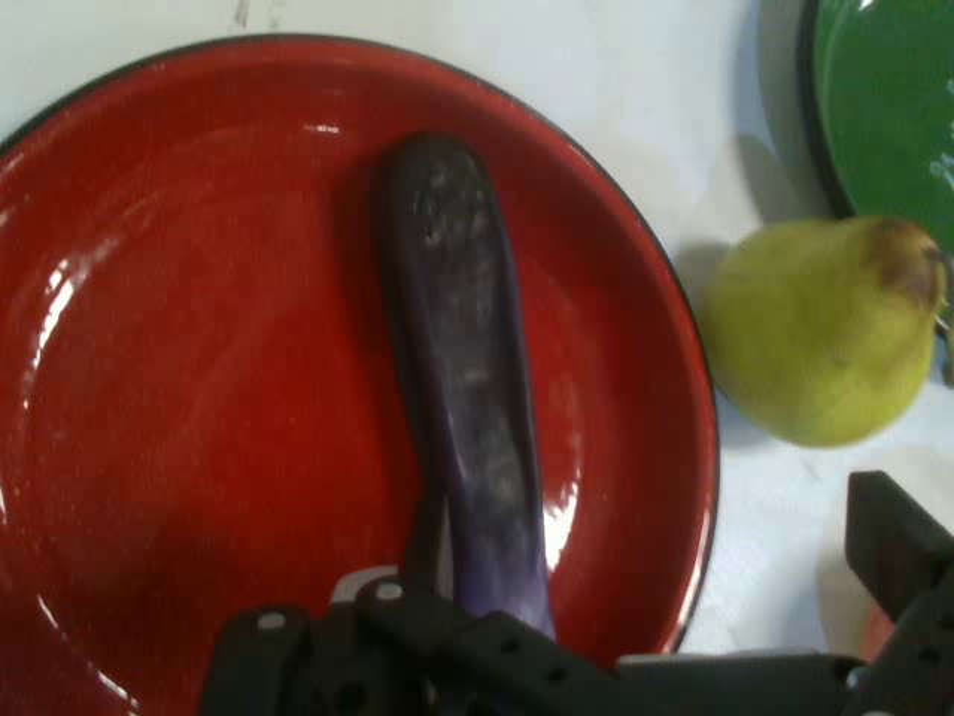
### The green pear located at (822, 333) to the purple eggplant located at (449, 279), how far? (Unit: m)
0.116

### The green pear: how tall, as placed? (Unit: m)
0.092

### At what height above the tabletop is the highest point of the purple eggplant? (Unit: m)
0.038

